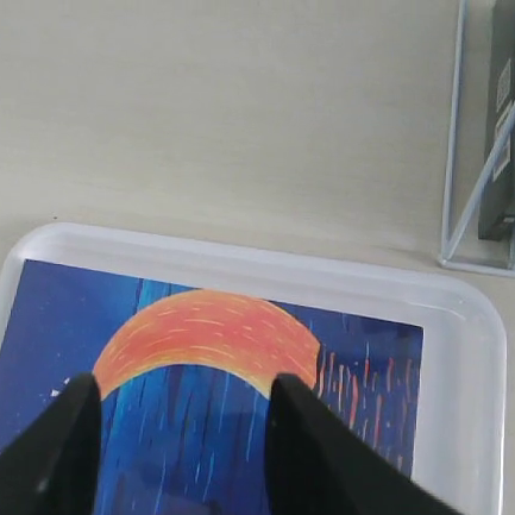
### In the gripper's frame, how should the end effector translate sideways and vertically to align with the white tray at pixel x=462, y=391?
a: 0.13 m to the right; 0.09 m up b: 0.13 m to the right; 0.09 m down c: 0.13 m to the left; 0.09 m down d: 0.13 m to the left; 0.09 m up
b

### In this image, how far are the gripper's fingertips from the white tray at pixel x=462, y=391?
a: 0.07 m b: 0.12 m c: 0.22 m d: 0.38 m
c

